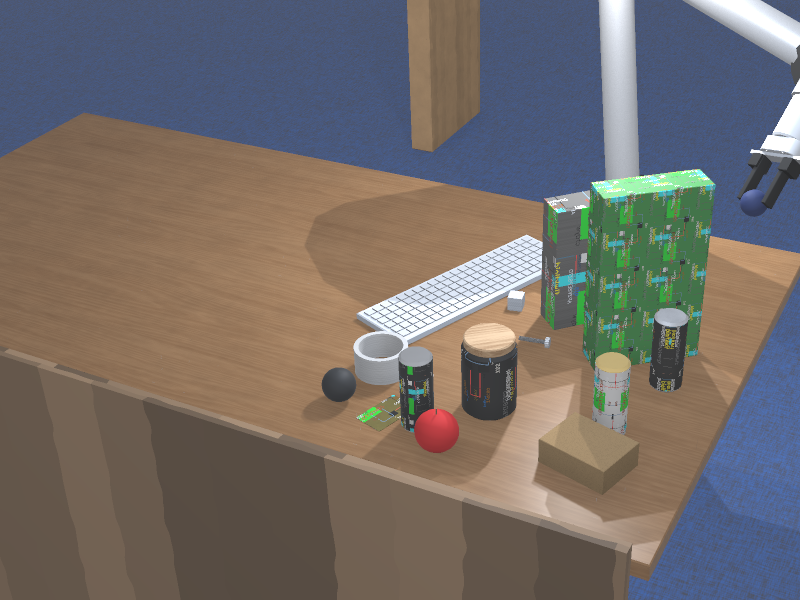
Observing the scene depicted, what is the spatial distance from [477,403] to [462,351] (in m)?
0.088

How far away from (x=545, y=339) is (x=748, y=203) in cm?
41.5

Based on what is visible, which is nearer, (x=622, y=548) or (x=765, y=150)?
(x=622, y=548)

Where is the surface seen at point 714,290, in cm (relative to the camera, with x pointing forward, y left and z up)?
(225.9, -58.1, 1.8)

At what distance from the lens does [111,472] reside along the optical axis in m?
1.888

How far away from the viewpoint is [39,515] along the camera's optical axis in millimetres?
2049

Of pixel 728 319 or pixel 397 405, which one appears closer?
pixel 397 405

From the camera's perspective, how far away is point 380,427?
1.939 meters

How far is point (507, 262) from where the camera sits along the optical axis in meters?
2.343

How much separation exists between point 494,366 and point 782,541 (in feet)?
3.762

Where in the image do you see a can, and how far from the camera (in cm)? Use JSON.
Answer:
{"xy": [415, 384], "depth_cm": 187.0}

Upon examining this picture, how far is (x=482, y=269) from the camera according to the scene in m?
2.326

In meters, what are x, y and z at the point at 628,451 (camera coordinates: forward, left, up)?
(1.796, -0.336, -0.223)

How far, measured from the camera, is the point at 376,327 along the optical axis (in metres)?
2.176

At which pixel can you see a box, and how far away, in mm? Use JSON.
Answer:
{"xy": [588, 452], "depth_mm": 1797}

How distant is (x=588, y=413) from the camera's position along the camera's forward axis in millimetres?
1951

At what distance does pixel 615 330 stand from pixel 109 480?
848 millimetres

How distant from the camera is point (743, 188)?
1.949 metres

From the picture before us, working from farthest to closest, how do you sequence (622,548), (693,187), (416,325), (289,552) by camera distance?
(416,325), (693,187), (289,552), (622,548)
